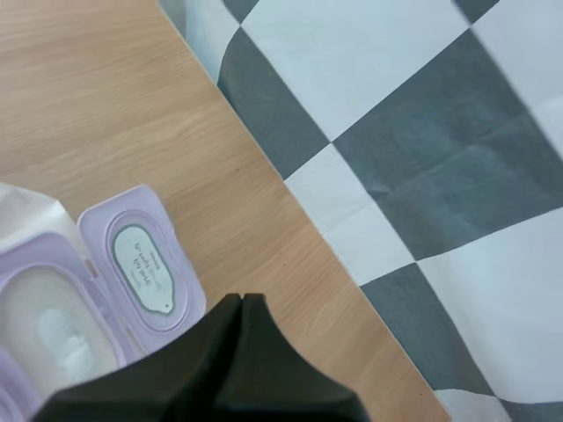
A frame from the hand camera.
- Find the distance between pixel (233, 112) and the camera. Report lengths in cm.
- 40.4 cm
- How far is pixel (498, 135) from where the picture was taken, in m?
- 0.262 m
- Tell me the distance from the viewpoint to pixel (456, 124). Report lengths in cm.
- 27.9 cm
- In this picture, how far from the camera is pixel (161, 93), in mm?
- 369 mm
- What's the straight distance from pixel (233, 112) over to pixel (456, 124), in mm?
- 242 mm
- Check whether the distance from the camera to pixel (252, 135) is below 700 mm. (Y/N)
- Y
